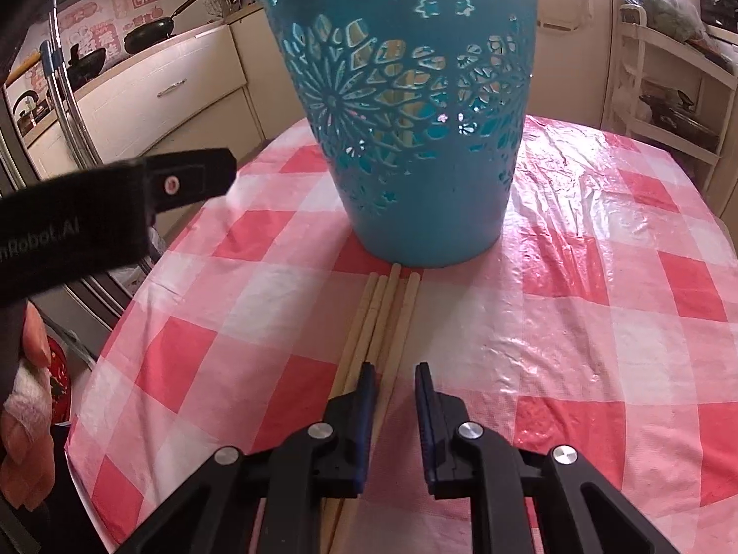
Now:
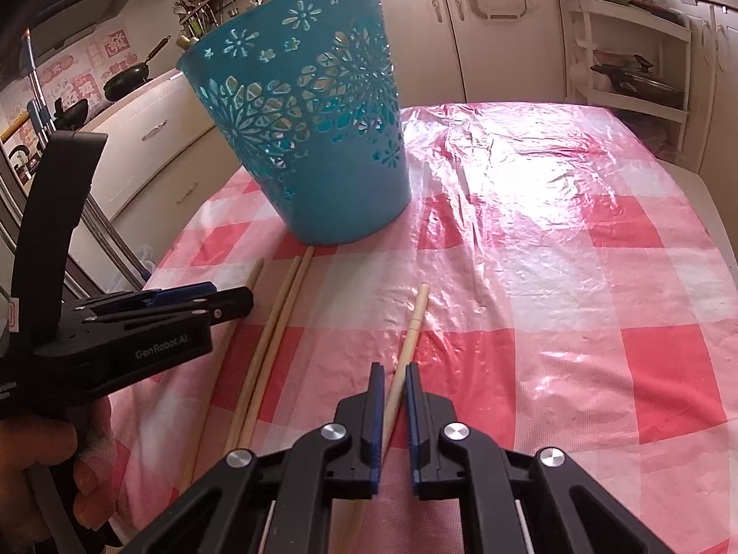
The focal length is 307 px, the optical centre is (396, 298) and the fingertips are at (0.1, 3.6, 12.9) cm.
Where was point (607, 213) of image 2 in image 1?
[685, 279]
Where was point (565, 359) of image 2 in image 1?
[659, 433]
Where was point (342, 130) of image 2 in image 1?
[483, 139]
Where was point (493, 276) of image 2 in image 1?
[603, 339]
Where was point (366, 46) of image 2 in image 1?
[528, 45]
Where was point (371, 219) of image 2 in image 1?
[470, 245]
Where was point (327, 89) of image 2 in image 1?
[484, 82]
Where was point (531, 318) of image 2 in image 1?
[635, 390]
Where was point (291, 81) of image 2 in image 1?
[448, 56]
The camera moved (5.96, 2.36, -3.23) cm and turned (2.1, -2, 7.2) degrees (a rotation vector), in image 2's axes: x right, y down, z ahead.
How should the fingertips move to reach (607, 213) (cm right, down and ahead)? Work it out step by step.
Same point in image 1: (685, 279)
Lens distortion: too large to triangulate
Estimated depth ≈ 16.5 cm
Right of the camera ≈ 14.3 cm
Down from the camera ≈ -5.7 cm
Offset = (right, down, depth) − fingertips = (14.3, -5.7, 16.5) − (0.1, 3.6, 12.9) = (14.2, -9.3, 3.6) cm
If I closed now, would that point be between the fingertips? no
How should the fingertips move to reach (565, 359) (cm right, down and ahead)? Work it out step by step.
Same point in image 1: (659, 433)
Lens distortion: too large to triangulate
Estimated depth ≈ 11.8 cm
Right of the camera ≈ 7.4 cm
Down from the camera ≈ 2.7 cm
Offset = (right, down, depth) − fingertips = (7.4, 2.7, 11.8) − (0.1, 3.6, 12.9) = (7.3, -0.9, -1.1) cm
If I closed now, would that point be between the fingertips? no
